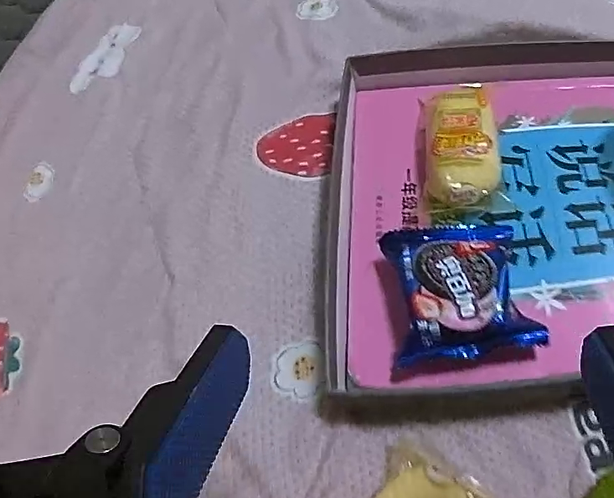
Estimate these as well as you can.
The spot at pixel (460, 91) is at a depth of 296 mm.
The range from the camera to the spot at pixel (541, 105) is 311 mm.
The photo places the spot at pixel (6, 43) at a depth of 581 mm.
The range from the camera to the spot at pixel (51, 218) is 348 mm.
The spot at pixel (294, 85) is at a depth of 371 mm.
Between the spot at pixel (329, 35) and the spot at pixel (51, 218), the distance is 258 mm.
